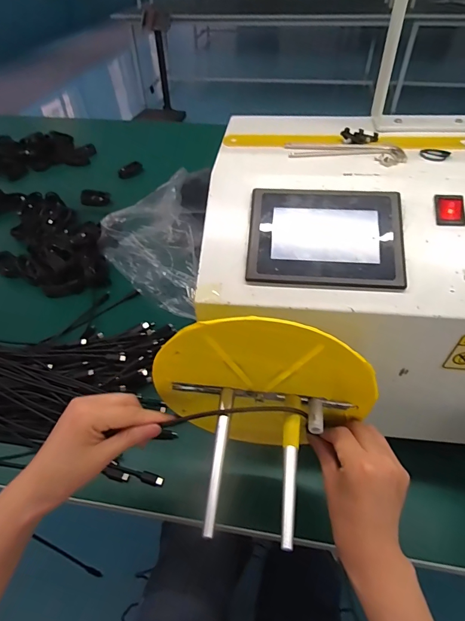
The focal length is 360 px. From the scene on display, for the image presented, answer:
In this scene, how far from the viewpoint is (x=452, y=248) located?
1.059ft

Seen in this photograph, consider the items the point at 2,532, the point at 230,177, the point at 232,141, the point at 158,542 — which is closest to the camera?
the point at 2,532

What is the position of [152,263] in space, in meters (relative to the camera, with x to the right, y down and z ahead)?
(-0.138, -0.081, 0.624)

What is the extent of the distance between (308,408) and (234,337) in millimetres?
101

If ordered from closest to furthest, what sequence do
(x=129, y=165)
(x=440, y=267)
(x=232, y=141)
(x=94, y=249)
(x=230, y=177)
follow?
(x=440, y=267), (x=230, y=177), (x=232, y=141), (x=94, y=249), (x=129, y=165)

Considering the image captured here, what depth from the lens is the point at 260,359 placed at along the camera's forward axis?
30.0 centimetres

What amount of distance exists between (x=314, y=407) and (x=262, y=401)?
1.84 inches

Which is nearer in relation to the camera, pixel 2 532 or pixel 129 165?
pixel 2 532

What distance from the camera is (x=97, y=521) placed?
1.965ft

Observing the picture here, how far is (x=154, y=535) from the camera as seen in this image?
609 mm

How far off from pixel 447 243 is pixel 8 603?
2.403 feet

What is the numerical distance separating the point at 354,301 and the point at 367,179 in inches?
5.07

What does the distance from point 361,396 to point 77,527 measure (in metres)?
0.53

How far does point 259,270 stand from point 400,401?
0.24 meters

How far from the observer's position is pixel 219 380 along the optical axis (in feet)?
1.08

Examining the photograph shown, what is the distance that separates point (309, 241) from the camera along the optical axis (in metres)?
0.33

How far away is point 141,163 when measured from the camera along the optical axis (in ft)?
3.29

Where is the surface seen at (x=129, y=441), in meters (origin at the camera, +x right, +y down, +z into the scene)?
(-0.091, 0.116, 0.318)

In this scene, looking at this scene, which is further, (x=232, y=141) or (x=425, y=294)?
(x=232, y=141)

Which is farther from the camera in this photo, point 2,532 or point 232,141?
point 232,141

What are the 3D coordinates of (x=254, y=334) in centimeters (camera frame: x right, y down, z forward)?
(1.7, 1.9, 28.0)

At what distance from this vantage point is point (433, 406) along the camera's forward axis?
0.41m

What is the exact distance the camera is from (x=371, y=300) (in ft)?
1.02
